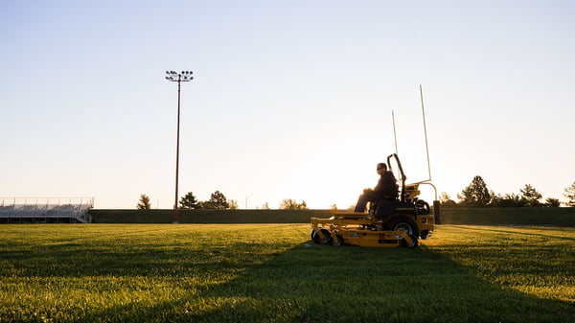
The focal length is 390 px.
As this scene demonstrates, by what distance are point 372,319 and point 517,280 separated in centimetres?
331

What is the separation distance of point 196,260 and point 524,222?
188 ft

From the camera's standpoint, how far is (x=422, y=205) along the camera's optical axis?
11.8 m

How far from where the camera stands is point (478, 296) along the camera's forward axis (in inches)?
180

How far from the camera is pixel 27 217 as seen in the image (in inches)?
2395

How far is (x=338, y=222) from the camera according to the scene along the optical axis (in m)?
11.4

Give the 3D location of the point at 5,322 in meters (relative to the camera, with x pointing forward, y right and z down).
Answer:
(3.72, -2.67, 1.52)

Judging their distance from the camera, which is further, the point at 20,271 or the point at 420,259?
the point at 420,259

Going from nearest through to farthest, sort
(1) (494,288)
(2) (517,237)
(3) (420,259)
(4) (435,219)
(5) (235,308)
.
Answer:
(5) (235,308)
(1) (494,288)
(3) (420,259)
(4) (435,219)
(2) (517,237)

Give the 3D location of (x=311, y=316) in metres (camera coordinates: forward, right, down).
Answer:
(3.79, 0.24, 1.49)

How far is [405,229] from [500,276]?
4833 millimetres

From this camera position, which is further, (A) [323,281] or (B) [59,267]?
(B) [59,267]

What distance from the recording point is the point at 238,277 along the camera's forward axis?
6.06 metres

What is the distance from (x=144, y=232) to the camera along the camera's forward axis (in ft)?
64.3

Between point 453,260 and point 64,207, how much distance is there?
221 feet

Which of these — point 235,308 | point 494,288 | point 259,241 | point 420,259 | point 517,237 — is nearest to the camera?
point 235,308

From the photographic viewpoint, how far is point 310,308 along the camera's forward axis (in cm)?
405

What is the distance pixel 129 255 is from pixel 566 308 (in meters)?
8.07

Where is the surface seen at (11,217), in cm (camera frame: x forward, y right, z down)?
(6084, -4267, 858)

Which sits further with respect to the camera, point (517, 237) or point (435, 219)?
point (517, 237)

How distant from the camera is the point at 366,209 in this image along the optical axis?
12.0m

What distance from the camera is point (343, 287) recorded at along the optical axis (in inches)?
205

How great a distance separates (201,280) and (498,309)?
3858 mm
